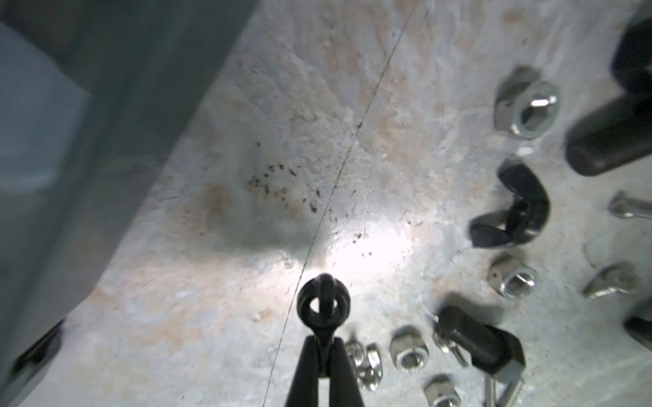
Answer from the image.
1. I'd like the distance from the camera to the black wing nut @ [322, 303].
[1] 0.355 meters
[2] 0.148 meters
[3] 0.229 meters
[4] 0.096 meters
4
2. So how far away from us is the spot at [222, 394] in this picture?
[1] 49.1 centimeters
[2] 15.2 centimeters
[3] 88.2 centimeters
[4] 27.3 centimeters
2
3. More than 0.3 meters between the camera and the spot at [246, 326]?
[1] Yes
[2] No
2
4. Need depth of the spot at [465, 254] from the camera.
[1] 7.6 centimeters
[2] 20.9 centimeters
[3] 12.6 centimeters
3
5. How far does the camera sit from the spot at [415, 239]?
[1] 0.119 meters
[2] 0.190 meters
1
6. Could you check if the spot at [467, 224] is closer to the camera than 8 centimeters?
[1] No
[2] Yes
1
